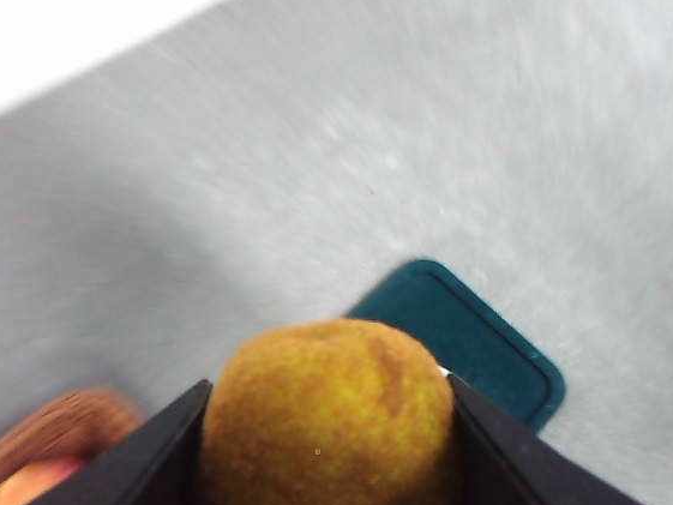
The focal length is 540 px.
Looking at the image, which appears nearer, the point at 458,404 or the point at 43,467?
the point at 458,404

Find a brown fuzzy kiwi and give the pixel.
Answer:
(330, 442)

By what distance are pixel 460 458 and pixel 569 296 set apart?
40.9 cm

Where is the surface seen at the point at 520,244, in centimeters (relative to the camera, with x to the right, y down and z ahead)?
(16.5, -0.7, 49.4)

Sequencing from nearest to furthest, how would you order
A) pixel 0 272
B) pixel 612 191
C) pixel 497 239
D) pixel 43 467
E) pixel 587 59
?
pixel 43 467 < pixel 0 272 < pixel 497 239 < pixel 612 191 < pixel 587 59

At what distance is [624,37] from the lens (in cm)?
63.5

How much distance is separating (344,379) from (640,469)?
0.410 metres

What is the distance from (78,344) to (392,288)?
25.2cm

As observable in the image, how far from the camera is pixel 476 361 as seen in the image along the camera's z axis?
435mm

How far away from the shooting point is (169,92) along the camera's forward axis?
537 millimetres

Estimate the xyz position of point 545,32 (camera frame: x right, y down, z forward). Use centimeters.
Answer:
(23.6, -24.8, 62.7)

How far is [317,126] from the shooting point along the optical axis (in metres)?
0.537

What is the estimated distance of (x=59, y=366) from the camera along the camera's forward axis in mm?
405

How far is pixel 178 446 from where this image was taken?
9.5cm

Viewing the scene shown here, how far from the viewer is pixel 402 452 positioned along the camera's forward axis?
92mm

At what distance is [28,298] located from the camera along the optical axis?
42.9 cm

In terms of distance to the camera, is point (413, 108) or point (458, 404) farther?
point (413, 108)

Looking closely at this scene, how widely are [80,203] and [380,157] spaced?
0.899ft
